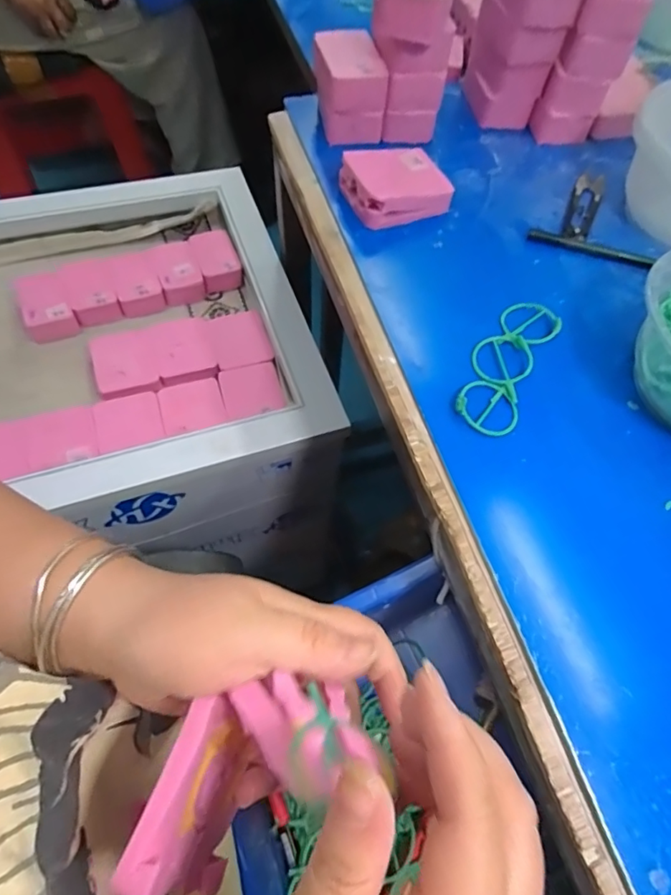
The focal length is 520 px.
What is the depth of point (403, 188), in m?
0.378
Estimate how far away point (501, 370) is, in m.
0.319
